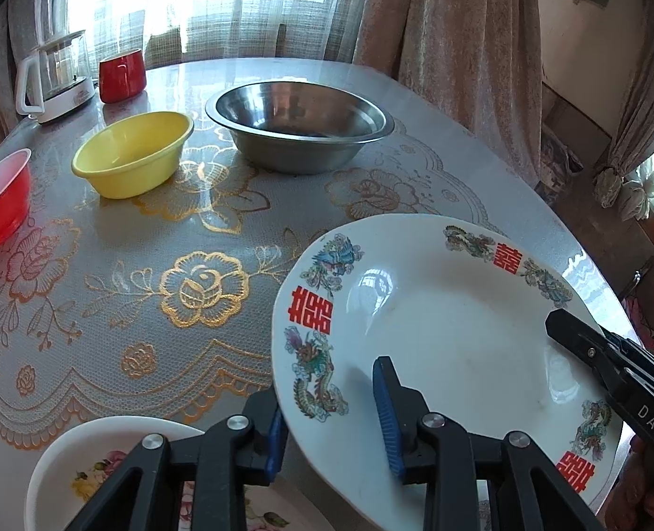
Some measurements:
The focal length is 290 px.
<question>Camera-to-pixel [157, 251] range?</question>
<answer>17.2 cm</answer>
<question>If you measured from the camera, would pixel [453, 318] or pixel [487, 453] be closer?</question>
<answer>pixel [487, 453]</answer>
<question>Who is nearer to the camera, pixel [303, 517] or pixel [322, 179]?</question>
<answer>pixel [303, 517]</answer>
